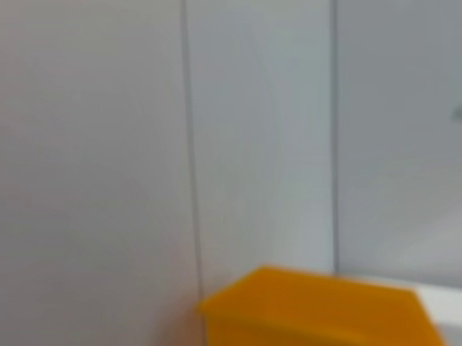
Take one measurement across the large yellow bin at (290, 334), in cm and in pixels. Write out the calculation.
Real size ≈ 23.2 cm
Opposite edges: (208, 333), (437, 333)
Size in pixels = 437 − 208 = 229 px
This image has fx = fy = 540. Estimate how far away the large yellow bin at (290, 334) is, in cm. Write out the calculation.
Depth = focal length × real size / size in pixels = 540 × 23.2 / 229 = 54.7 cm
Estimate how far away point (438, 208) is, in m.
0.88
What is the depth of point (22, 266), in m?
0.46
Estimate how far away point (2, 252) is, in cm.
44.3
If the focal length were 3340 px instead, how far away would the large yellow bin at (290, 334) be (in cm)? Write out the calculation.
Depth = focal length × real size / size in pixels = 3340 × 23.2 / 229 = 338.4 cm
